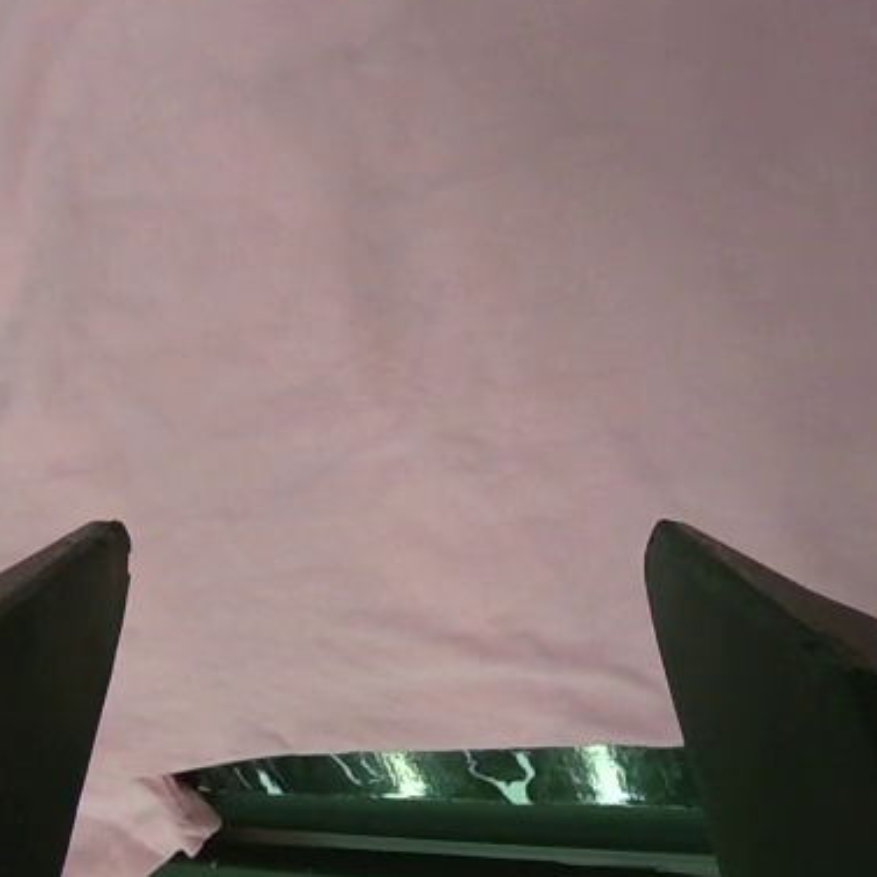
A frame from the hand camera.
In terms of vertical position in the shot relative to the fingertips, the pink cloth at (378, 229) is further up.
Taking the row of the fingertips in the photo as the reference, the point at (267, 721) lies below it.
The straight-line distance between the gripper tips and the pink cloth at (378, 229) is 11.5 cm.
